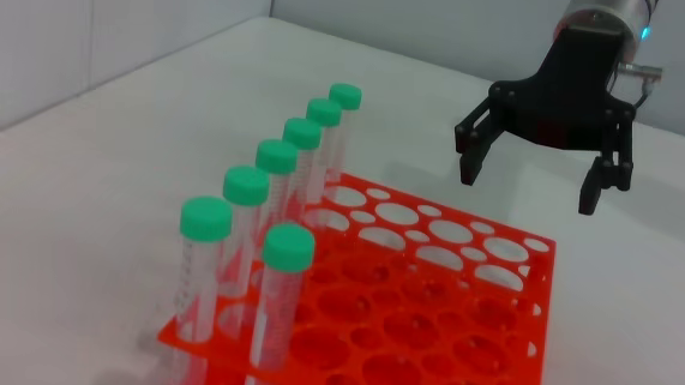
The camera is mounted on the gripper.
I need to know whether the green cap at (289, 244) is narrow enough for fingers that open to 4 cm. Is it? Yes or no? yes
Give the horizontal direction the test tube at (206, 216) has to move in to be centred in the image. right
